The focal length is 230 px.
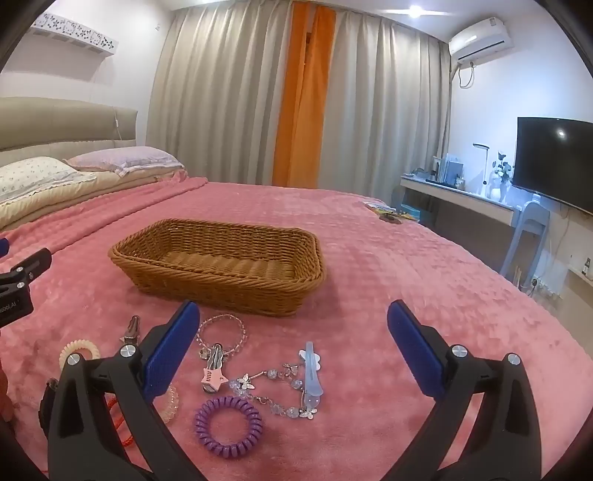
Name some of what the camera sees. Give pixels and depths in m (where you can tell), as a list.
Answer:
- clear bead bracelet (222, 333)
- cream spiral hair tie (77, 347)
- desk (460, 195): 1.193 m
- empty brown wicker basket (219, 260): 0.369 m
- purple spiral hair tie (228, 426)
- TV (556, 162)

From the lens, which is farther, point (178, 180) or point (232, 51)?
point (232, 51)

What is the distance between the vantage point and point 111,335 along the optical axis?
17.3 cm

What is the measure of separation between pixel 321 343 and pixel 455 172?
2255 mm

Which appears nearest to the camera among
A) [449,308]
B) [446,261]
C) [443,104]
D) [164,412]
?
[164,412]

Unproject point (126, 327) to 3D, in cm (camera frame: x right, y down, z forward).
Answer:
(-19.2, 9.9, 19.3)

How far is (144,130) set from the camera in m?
1.78

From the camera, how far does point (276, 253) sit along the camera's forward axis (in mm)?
391

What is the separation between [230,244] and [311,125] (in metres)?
1.86

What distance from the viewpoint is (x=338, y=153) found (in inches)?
78.73

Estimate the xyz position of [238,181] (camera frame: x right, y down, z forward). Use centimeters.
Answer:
(-52.8, -55.1, 203.8)

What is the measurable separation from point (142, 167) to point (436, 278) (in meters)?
1.27

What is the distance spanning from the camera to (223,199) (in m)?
0.90

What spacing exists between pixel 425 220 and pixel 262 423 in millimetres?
2253

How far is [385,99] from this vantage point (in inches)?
70.65

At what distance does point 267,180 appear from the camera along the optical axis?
2039mm

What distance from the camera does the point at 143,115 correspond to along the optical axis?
5.492 ft

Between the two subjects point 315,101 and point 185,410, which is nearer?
point 185,410
